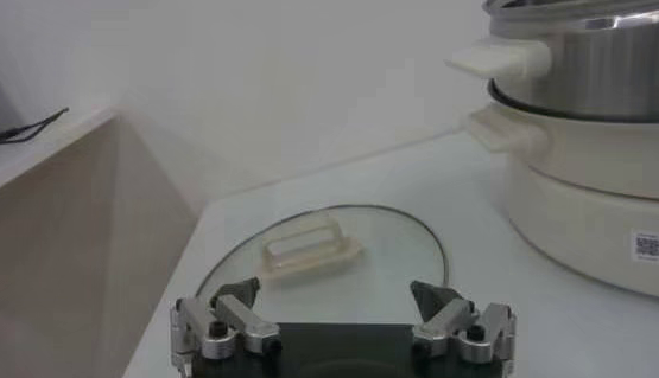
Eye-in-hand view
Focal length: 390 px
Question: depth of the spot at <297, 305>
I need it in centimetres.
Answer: 39 cm

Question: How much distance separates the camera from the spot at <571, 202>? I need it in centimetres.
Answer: 30 cm

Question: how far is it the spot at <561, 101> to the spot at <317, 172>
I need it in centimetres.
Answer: 44 cm

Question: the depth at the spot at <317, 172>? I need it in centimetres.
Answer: 66 cm

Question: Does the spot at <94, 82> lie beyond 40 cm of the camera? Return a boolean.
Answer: True

